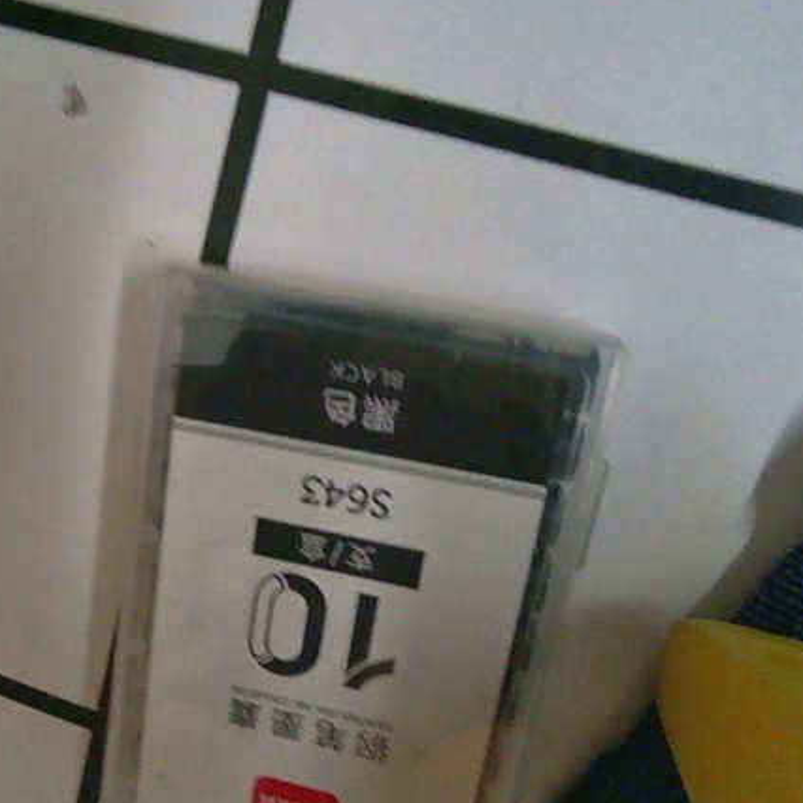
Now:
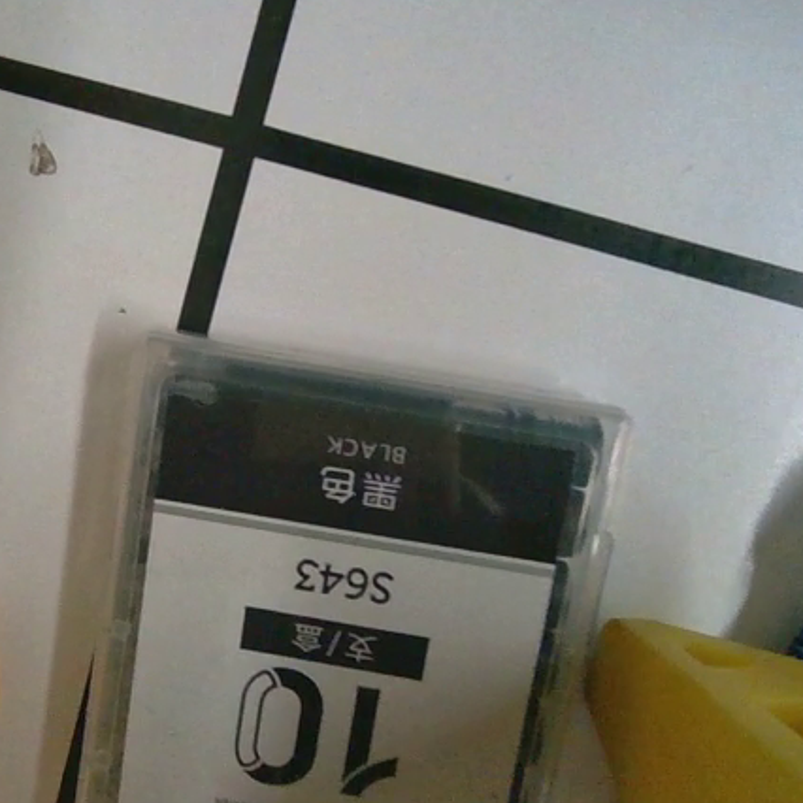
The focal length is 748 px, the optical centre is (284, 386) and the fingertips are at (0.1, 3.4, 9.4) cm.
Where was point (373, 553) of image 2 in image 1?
[373, 471]
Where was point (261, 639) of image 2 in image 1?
[270, 547]
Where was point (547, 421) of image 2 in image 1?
[545, 350]
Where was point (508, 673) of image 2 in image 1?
[499, 587]
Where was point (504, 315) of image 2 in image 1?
[512, 245]
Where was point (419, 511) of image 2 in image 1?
[417, 434]
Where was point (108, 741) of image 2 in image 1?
[139, 632]
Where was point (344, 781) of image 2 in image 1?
[346, 676]
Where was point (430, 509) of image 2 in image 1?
[427, 432]
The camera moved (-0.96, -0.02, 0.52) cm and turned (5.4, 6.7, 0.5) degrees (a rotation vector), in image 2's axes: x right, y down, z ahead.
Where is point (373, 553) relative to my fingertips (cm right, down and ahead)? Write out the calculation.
Same point in image 1: (373, 471)
Lens distortion: small
Without the rotation = (373, 471) rotated by (-5.4, -6.7, -0.5) degrees = (287, 542)
Disparity in x = 287 - 373 = -86 px
Pixels from centre = 287 - 284 = 3 px
Depth = (focal length × move right - pixels from centre × move ahead) / disparity = (748 × (-0.96) - 3 × 0.52) / (-86) = (-718.08 - 1.56) / (-86) = -719.64 / (-86) = 8.4 cm
Right of the camera = (x - centre x) × depth / focal length = (373 - 284) × 8.4 / 748 = 1.0 cm
Down from the camera = (y - centre y) × depth / focal length = (553 - 386) × 8.4 / 748 = 1.9 cm
From the fingertips = (right, down, depth) - fingertips = (1.0, 1.9, 8.4) - (0.1, 3.4, 9.4) = (0.9, -1.5, -1.0) cm
Would the fingertips close on that exact spot? no
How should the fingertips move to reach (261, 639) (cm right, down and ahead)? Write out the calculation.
Same point in image 1: (270, 547)
Lens distortion: small
Without the rotation = (270, 547) rotated by (-5.4, -6.7, -0.5) degrees = (182, 625)
Disparity in x = 182 - 261 = -79 px
Pixels from centre = 182 - 284 = -102 px
Depth = (focal length × move right - pixels from centre × move ahead) / disparity = (748 × (-0.96) - (-102) × 0.52) / (-79) = (-718.08 - (-53.04)) / (-79) = -665.04 / (-79) = 8.4 cm
Right of the camera = (x - centre x) × depth / focal length = (261 - 284) × 8.4 / 748 = -0.3 cm
Down from the camera = (y - centre y) × depth / focal length = (639 - 386) × 8.4 / 748 = 2.8 cm
From the fingertips = (right, down, depth) - fingertips = (-0.3, 2.8, 8.4) - (0.1, 3.4, 9.4) = (-0.4, -0.6, -1.0) cm
Would the fingertips close on that exact spot? yes
